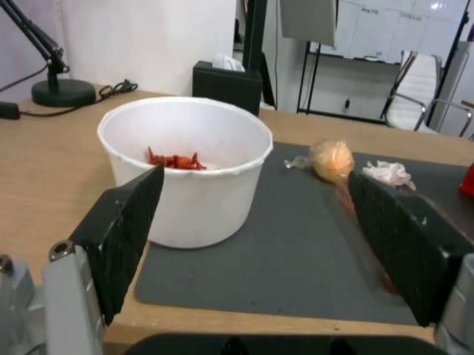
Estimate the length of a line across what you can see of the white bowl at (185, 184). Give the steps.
Actual size ≈ 21.9 cm
Edges: (185, 97), (185, 247)
Apparent size = 247 − 97 = 150 px
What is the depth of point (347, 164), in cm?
45.6
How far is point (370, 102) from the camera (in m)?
3.197
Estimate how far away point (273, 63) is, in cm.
298.6
